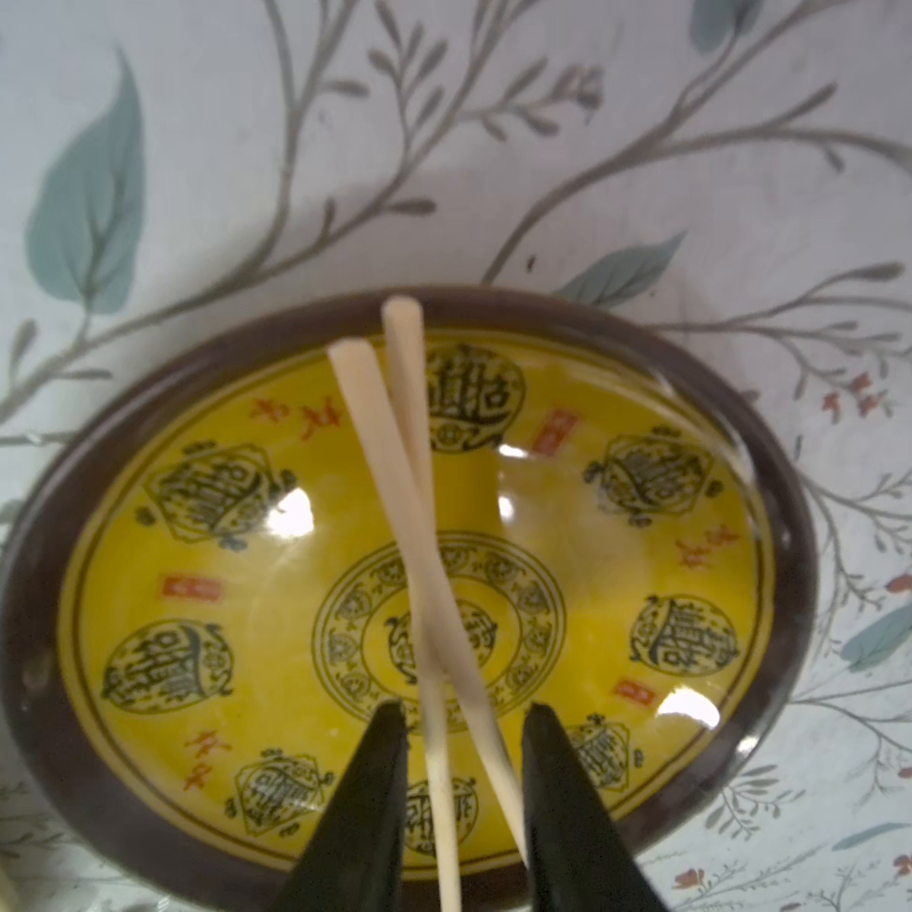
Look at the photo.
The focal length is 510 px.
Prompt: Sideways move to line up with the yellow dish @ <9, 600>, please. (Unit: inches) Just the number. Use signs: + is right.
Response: -2.7

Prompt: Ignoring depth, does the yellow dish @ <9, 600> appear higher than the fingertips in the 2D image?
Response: yes

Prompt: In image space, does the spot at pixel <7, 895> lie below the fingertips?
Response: yes

